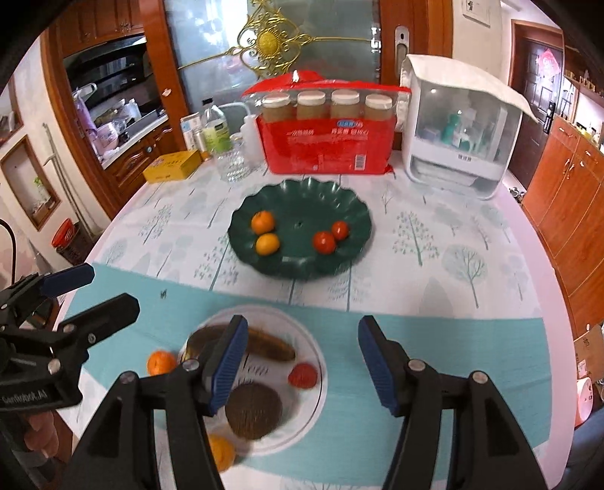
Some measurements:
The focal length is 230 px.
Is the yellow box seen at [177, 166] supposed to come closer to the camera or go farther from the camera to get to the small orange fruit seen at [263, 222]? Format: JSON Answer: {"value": "closer"}
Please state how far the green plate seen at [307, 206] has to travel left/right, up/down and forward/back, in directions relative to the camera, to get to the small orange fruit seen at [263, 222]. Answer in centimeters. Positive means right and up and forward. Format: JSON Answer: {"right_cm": -7.3, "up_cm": -3.7, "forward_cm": -5.1}
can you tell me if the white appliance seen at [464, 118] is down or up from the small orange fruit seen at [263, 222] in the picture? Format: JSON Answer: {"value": "up"}
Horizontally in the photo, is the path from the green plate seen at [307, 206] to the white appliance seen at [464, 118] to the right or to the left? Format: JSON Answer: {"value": "right"}
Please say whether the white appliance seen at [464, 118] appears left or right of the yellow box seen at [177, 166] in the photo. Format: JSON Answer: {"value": "right"}
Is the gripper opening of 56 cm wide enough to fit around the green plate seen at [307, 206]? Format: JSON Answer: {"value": true}
